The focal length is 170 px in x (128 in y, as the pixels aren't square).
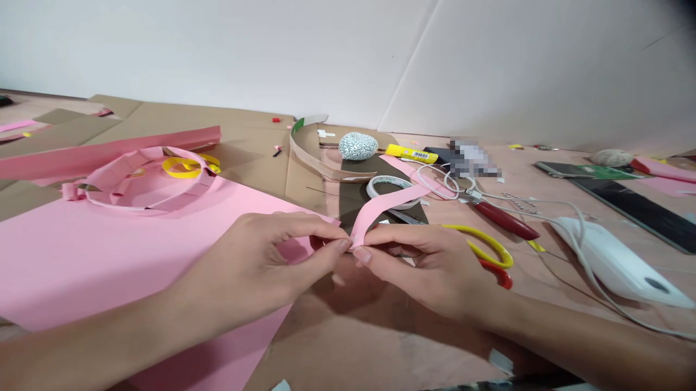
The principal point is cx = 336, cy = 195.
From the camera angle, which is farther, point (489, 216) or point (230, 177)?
point (489, 216)

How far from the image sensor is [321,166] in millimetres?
292

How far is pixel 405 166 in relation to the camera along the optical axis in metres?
0.376

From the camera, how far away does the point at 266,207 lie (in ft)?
0.750

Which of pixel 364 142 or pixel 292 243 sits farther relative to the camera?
pixel 364 142

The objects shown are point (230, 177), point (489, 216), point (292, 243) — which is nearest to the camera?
point (292, 243)

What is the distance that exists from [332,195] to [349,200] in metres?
0.029

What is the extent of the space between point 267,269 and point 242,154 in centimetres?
28.0

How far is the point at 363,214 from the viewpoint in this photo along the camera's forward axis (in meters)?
0.184

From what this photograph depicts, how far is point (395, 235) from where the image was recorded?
0.460 feet

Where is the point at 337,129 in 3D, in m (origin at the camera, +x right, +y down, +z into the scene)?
(0.002, -0.230, 0.454)

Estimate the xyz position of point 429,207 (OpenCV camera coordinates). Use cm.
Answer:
(16.0, 3.0, 29.7)

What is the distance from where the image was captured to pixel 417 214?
277 millimetres

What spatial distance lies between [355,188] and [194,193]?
8.78 inches

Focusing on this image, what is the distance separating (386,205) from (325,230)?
84mm

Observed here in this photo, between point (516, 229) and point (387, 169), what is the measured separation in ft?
0.814

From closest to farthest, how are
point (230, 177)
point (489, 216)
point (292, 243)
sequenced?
point (292, 243)
point (230, 177)
point (489, 216)

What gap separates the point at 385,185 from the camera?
32.4cm

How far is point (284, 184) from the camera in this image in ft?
0.896

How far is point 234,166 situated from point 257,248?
236mm

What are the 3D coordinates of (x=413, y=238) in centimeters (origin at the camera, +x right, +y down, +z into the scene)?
(6.0, 4.6, 13.5)

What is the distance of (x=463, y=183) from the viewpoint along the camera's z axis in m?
0.366
